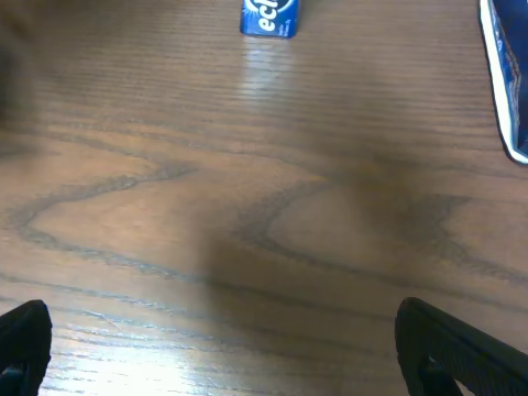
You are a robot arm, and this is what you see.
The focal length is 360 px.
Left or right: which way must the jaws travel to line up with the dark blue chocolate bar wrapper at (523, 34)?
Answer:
Right, that's it.
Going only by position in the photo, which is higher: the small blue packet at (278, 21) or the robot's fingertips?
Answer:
The small blue packet at (278, 21) is higher in the photo.
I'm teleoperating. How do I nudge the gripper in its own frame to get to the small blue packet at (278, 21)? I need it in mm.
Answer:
The hand-frame displacement from the fingertips to the small blue packet at (278, 21) is 39 millimetres right, 79 millimetres up and 188 millimetres forward.
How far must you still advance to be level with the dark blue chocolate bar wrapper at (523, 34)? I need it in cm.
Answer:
16.5 centimetres in the pointing direction.
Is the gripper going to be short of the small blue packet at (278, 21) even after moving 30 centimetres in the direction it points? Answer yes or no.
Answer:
No
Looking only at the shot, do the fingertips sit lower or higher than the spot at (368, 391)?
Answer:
The fingertips are higher in the shot.
